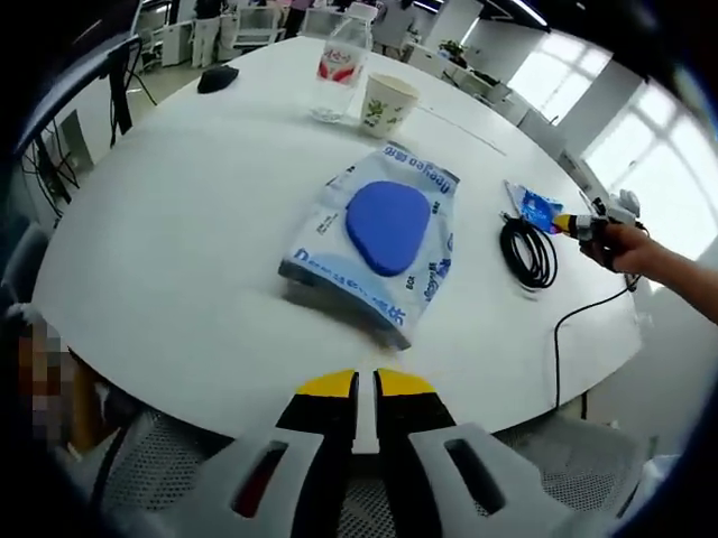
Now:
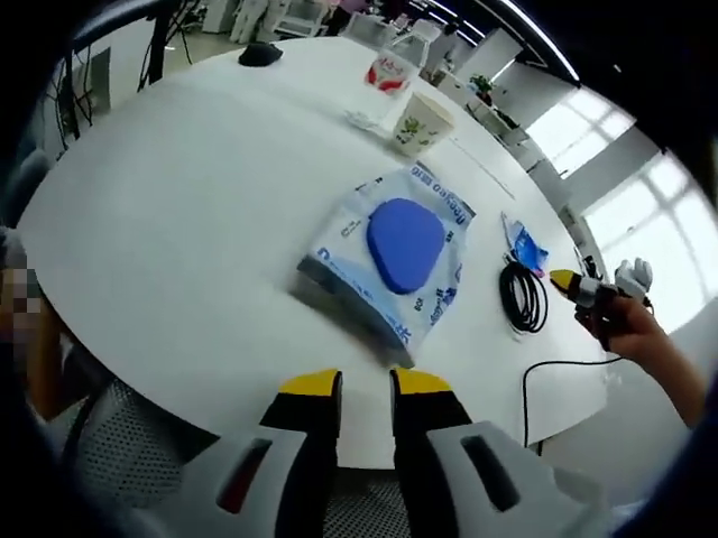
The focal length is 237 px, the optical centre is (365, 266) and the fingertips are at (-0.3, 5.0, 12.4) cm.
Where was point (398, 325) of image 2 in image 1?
[390, 307]
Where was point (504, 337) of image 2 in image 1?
[515, 298]
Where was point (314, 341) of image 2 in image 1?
[311, 337]
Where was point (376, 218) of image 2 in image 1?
[352, 207]
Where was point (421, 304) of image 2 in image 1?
[412, 282]
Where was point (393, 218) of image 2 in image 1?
[371, 202]
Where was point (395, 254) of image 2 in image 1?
[378, 238]
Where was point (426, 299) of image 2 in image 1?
[418, 276]
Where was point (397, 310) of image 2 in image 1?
[387, 293]
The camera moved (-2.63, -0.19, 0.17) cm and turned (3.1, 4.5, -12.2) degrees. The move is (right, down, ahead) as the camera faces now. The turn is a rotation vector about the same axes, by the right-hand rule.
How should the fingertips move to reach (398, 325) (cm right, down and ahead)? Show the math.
Match in image 1: (390, 307)
Lens distortion: small
With the camera's turn undone = (390, 307) rotated by (-3.1, -4.5, 12.2) degrees = (361, 323)
Disparity in x = 361 - 398 = -37 px
Pixels from centre = 361 - 365 = -4 px
Depth = (focal length * move right - pixels from centre * move ahead) / disparity = (237 * (-2.63) - (-4) * 0.17) / (-37) = (-623.31 - (-0.68)) / (-37) = -622.63 / (-37) = 16.8 cm
Right of the camera = (x - centre x) * depth / focal length = (398 - 365) * 16.8 / 237 = 2.3 cm
Down from the camera = (y - centre y) * depth / focal length = (325 - 266) * 16.8 / 237 = 4.2 cm
Offset = (right, down, depth) - fingertips = (2.3, 4.2, 16.8) - (-0.3, 5.0, 12.4) = (2.6, -0.8, 4.4) cm
If I closed now, would that point be between the fingertips? no
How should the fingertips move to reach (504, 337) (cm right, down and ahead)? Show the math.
Match in image 1: (515, 298)
Lens distortion: too large to triangulate
Estimated depth: about 24.7 cm
Right of the camera: about 17.1 cm
Down from the camera: about 8.8 cm
Offset = (right, down, depth) - fingertips = (17.1, 8.8, 24.7) - (-0.3, 5.0, 12.4) = (17.4, 3.8, 12.3) cm
If I closed now, would that point be between the fingertips? no
